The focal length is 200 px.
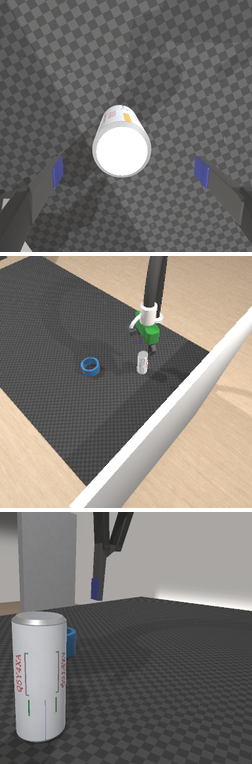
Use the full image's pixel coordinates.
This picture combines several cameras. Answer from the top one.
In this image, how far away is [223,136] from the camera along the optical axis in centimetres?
32.2

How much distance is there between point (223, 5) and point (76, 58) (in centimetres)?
21.4

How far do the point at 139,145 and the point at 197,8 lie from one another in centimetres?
22.1

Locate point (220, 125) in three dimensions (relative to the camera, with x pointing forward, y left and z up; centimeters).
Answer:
(31.8, -14.5, 0.0)

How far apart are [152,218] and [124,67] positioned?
0.828ft

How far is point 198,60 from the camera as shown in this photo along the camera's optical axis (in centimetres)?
29.5

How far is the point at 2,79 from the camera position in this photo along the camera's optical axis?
287mm

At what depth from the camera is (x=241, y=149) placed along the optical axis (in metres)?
0.33

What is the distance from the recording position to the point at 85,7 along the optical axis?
0.895 feet

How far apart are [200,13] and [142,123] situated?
0.556 ft

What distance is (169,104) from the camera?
307 mm

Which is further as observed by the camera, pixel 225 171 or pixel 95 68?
pixel 225 171

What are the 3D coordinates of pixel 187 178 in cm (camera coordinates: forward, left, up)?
(33.4, -9.9, -8.5)

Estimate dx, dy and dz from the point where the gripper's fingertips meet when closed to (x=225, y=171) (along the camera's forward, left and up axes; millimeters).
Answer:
(171, -158, -41)

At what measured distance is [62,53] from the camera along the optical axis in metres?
0.28

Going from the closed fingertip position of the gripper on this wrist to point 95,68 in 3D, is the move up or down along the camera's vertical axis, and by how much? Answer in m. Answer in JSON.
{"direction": "up", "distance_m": 0.115}

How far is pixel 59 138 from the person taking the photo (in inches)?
12.20

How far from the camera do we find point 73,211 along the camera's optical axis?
338 millimetres

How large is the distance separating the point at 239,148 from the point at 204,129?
0.213 ft

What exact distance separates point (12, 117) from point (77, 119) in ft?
0.32

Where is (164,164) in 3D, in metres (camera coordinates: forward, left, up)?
(0.327, -0.062, -0.062)
